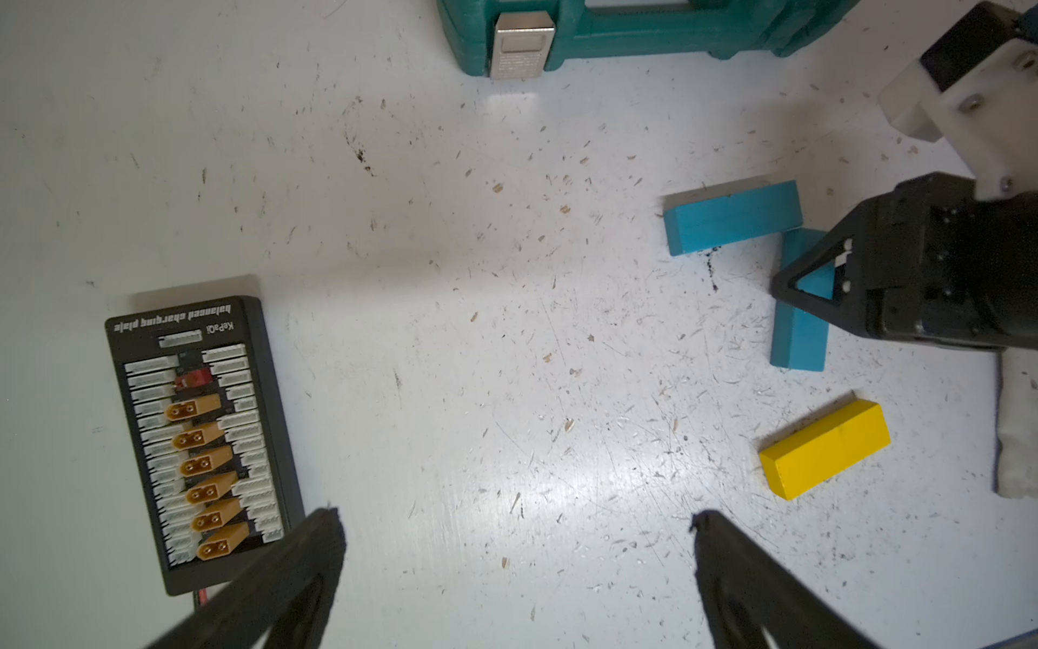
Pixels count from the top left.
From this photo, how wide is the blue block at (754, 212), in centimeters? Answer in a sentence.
Side to side, the width of the blue block at (754, 212) is about 2.8 centimeters.
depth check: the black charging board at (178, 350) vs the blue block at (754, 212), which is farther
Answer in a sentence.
Ranking the black charging board at (178, 350) and the blue block at (754, 212) by depth, the farther comes out as the blue block.
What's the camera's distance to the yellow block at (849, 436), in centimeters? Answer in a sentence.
The camera is separated from the yellow block at (849, 436) by 25.9 centimeters.
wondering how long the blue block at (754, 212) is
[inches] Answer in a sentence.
The maximum extent of the blue block at (754, 212) is roughly 3.7 inches.
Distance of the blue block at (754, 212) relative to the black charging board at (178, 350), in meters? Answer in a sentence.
The black charging board at (178, 350) and the blue block at (754, 212) sit about 0.351 meters from each other.
